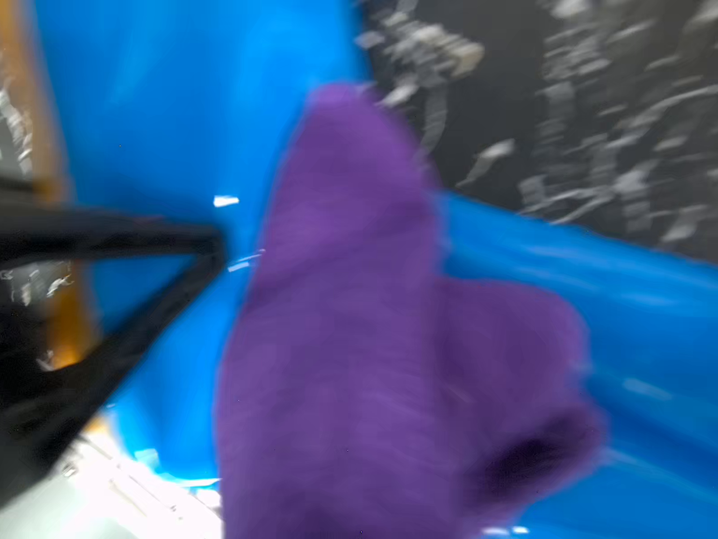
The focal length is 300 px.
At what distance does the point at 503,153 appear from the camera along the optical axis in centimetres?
12.0

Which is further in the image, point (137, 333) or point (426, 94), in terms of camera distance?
point (426, 94)

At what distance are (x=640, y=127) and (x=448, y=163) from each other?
0.194 feet

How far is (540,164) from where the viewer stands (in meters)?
0.12

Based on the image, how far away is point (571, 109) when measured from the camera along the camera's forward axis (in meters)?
0.11

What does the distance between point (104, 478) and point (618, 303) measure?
1.102ft

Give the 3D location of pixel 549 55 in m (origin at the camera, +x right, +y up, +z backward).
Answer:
(0.064, 0.068, -0.112)

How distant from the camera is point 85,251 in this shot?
65mm

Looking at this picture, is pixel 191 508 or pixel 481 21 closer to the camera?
pixel 481 21

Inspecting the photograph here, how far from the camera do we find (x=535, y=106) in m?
0.12

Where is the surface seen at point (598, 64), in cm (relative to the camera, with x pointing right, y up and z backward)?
(7.8, 6.3, -11.0)

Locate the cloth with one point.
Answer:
[345,327]

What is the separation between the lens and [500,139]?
0.391 feet

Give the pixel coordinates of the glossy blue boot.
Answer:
[183, 92]

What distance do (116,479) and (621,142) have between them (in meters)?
0.34

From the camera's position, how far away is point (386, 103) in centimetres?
12.2

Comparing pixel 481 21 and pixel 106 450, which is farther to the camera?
pixel 106 450

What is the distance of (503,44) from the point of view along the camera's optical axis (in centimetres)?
11.3

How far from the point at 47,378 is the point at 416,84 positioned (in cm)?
14.1
